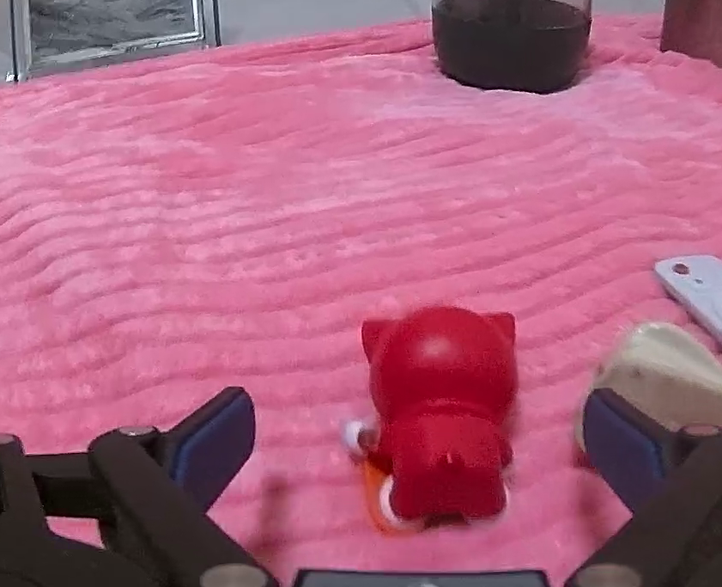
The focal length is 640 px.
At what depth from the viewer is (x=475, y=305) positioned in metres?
0.24

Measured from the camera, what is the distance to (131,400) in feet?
0.69

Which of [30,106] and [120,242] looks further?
[30,106]

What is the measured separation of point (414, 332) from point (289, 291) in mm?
79

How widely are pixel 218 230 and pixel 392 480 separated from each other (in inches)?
6.20

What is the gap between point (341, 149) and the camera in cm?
34.9

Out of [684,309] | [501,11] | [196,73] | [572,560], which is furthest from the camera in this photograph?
[196,73]

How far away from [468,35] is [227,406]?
377mm

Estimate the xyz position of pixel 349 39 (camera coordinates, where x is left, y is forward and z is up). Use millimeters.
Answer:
(12, 522, 217)

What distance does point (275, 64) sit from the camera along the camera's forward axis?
489 millimetres

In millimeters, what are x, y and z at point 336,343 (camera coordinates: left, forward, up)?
(9, 228, -18)

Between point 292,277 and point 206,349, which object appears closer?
point 206,349

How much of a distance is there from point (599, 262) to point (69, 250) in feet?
0.77

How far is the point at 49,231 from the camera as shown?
28.5 cm

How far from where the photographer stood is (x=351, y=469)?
0.613 feet

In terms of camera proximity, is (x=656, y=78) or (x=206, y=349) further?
(x=656, y=78)

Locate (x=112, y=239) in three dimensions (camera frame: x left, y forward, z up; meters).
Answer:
(0.115, 0.279, 0.023)

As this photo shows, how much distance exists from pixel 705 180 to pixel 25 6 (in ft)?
1.97

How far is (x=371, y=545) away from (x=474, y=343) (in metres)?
0.07

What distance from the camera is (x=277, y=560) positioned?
0.16 m

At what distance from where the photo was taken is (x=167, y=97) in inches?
16.88

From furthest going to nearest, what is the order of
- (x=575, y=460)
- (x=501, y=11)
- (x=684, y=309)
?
(x=501, y=11) → (x=684, y=309) → (x=575, y=460)

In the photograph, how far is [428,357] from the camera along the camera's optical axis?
0.600 ft
